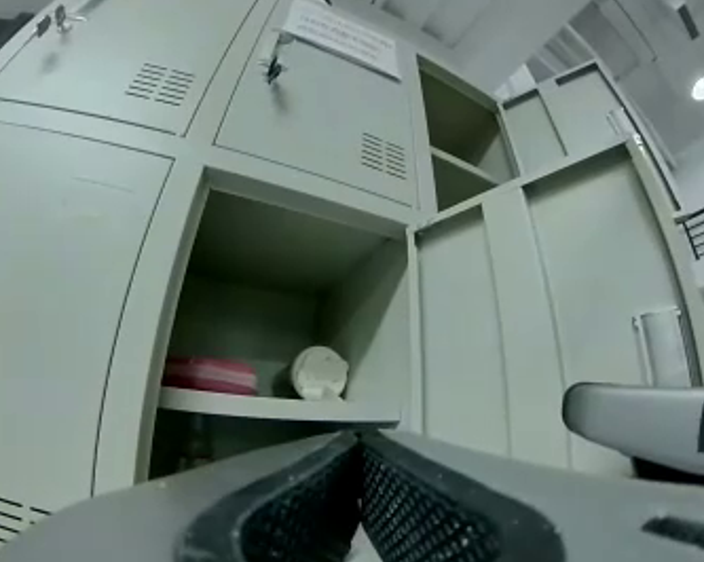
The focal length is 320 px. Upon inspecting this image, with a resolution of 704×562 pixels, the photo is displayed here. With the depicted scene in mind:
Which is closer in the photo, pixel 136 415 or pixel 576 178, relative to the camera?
pixel 136 415

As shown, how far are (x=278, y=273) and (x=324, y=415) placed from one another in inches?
13.66

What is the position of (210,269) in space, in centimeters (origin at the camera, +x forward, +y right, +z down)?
(60.1, -28.0, -2.3)

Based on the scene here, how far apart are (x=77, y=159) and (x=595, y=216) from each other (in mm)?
478

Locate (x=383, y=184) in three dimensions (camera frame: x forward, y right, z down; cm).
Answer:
(39.6, 4.0, -12.3)

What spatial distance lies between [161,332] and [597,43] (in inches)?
209.06

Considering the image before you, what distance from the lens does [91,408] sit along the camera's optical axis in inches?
7.52

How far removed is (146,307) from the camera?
0.766 ft

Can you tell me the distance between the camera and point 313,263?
554mm

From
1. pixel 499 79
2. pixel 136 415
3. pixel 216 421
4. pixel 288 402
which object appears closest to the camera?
pixel 136 415

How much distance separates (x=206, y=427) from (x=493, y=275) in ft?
1.78

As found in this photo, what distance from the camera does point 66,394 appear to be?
0.18 meters

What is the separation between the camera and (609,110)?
1.613ft

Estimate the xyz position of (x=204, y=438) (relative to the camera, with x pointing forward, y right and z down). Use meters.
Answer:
(0.512, -0.265, 0.284)

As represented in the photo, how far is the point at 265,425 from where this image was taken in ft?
1.93

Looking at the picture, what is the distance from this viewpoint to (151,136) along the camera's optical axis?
0.913 feet

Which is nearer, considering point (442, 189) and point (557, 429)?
point (557, 429)

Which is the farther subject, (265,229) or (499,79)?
(499,79)

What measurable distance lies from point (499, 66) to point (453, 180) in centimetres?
125.0

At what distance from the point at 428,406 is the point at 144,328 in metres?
0.28

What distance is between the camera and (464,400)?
11.34 inches

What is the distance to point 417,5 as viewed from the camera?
1.30m

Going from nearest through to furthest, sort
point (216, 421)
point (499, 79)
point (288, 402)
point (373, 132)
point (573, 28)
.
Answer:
1. point (288, 402)
2. point (373, 132)
3. point (216, 421)
4. point (499, 79)
5. point (573, 28)
